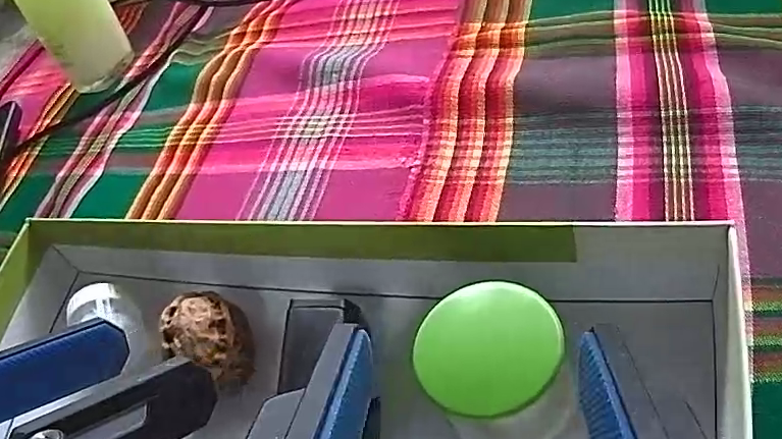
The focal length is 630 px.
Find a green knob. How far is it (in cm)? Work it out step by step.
Location: (486, 354)
Edges: (421, 383), (556, 316)
Size in the image = sqrt((556 - 421)^2 + (383 - 316)^2) = 151 px
Real size ≈ 3.3 cm
Depth = focal length * real size / size in the image = 630 * 3.3 / 151 = 13.8 cm
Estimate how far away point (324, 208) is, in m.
0.215
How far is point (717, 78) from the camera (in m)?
0.211
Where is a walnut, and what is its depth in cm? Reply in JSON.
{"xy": [204, 327], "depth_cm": 16.0}
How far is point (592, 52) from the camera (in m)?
0.235
